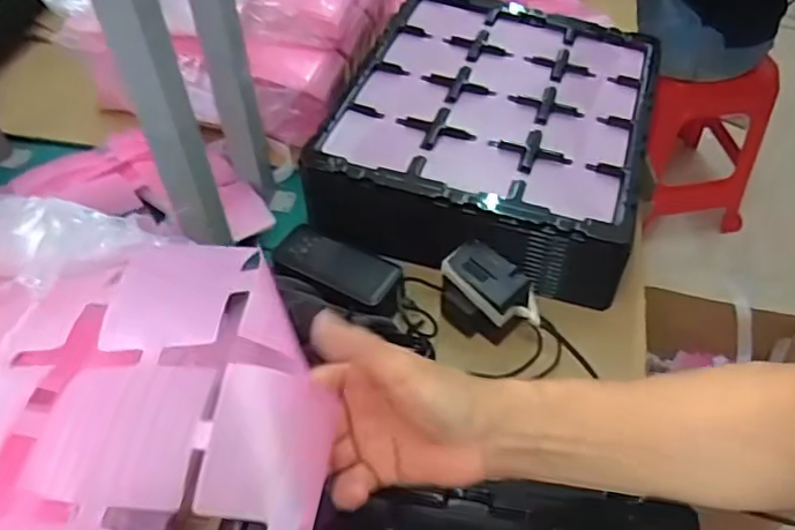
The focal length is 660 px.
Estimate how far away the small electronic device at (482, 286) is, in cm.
63.3
